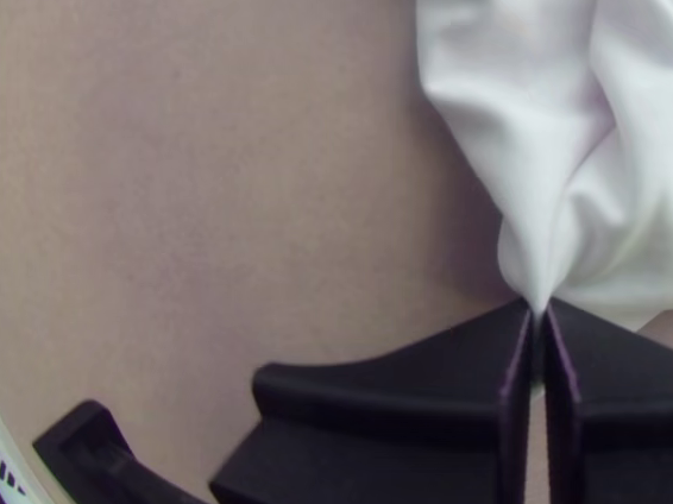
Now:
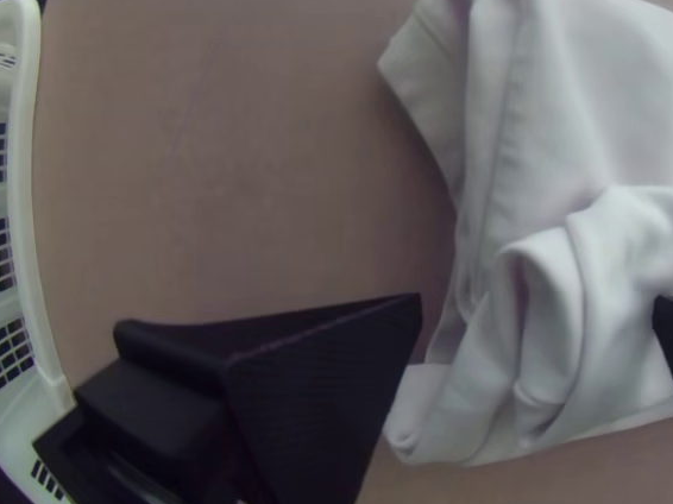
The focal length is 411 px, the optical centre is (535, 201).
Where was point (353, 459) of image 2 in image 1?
on the gripper
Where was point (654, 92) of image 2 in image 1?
out of view
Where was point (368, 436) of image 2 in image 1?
on the gripper
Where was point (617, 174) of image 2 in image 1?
out of view
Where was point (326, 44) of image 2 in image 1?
out of view
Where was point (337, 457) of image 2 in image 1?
on the gripper
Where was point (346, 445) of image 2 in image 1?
on the gripper
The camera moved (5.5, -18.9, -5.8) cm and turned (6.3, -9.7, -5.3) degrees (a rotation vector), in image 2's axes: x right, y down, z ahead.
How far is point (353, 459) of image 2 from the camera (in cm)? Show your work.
In image 1: it moves with the camera, so can't triangulate
Depth by eye ≈ 6.9 cm
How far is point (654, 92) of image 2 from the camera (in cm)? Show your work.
In image 1: out of view, so can't triangulate
Depth by eye ≈ 12.2 cm
